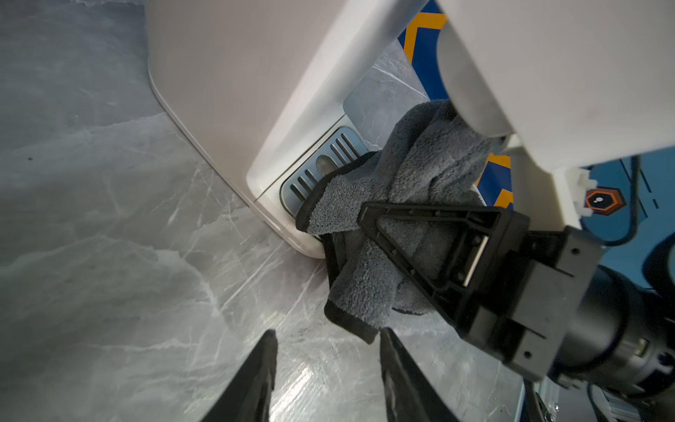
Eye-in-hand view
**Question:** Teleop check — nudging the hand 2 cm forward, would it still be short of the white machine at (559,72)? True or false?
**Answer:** False

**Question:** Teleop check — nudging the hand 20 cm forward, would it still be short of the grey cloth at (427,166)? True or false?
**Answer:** False

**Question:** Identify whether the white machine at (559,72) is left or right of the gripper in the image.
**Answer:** The answer is right.

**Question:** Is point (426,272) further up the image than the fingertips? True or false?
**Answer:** True.

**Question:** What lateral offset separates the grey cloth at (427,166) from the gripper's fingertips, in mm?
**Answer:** Roughly 57 mm to the right.

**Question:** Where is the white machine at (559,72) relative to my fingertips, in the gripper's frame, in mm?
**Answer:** Move the gripper 60 mm to the right, 90 mm up and 8 mm forward.

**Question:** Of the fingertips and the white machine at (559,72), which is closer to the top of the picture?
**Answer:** The white machine at (559,72) is nearer the top of the picture than the fingertips.

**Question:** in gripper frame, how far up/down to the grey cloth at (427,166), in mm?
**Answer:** For the arm to point straight at the grey cloth at (427,166), its up/down shift in the end effector's frame is 46 mm up.

